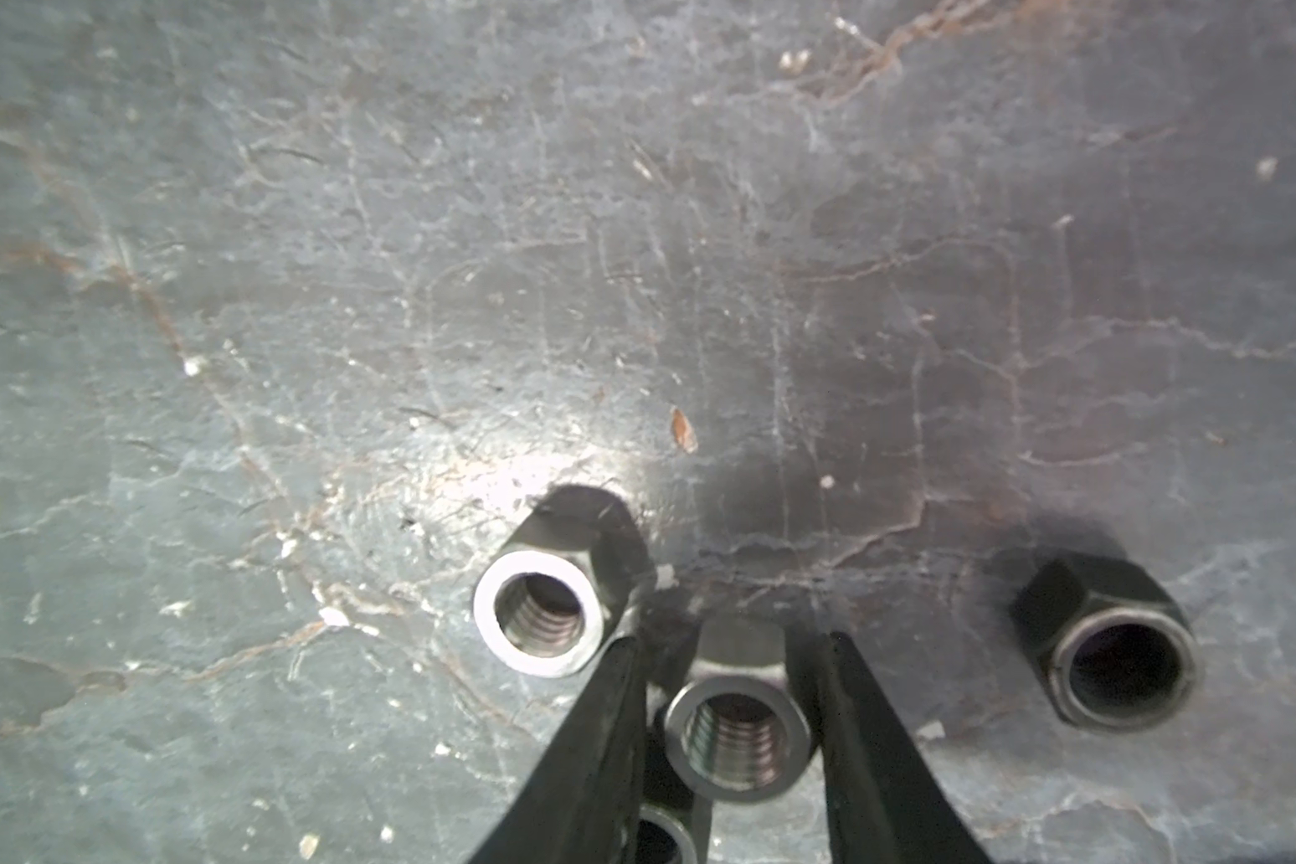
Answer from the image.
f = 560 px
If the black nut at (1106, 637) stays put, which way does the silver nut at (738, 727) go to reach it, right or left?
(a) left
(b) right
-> b
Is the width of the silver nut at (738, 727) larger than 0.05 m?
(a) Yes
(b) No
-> b
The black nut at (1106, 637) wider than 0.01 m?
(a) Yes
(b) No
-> a
